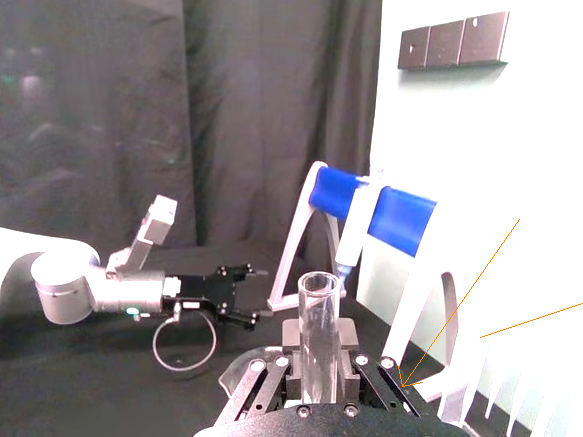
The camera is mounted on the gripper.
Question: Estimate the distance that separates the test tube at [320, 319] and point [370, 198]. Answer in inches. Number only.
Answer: 13.5

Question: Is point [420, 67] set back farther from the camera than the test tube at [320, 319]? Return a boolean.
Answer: true

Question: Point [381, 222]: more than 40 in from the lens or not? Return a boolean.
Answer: false

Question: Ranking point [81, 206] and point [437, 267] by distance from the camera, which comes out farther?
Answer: point [81, 206]

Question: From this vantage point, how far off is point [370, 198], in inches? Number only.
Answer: 18.3

